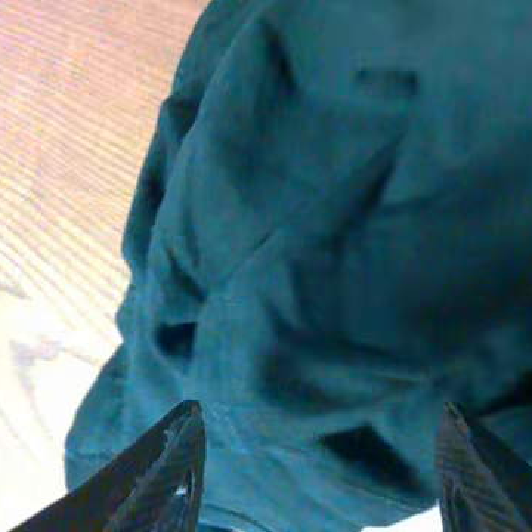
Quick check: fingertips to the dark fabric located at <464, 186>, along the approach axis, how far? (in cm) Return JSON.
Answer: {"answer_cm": 7.7}
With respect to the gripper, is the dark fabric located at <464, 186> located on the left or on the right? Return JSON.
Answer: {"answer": "right"}
